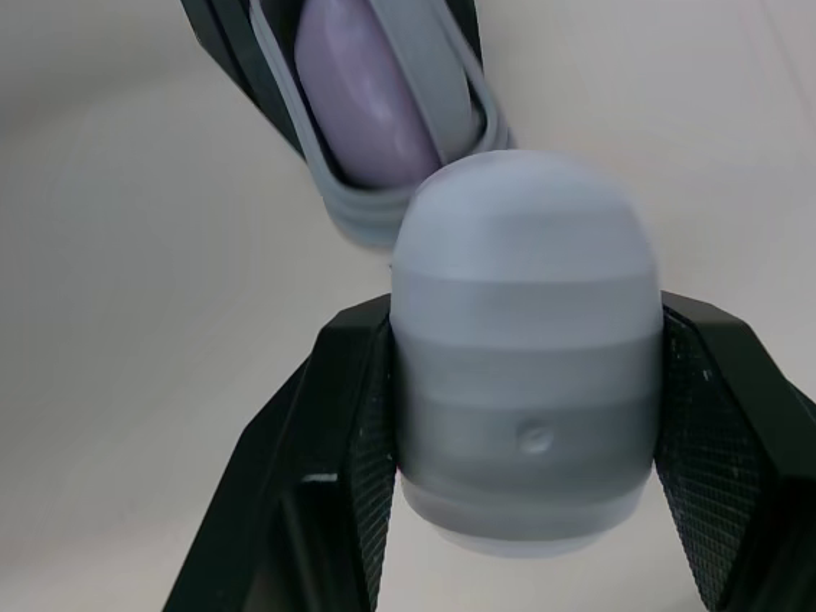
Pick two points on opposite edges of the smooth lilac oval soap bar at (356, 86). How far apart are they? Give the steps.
True size ≈ 1.9 cm
Opposite edges: (312, 106), (399, 68)
Apparent size = √((399 − 312)² + (106 − 68)²) = 95 px
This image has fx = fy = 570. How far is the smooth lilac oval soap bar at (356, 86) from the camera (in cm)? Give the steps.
Depth = focal length × true size / apparent size = 570 × 1.9 / 95 = 11.4 cm
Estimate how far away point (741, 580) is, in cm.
6.2
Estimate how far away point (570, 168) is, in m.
0.083
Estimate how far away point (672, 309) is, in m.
0.081
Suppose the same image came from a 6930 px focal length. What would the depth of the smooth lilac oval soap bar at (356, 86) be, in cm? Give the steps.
Depth = focal length × true size / apparent size = 6930 × 1.9 / 95 = 138.6 cm
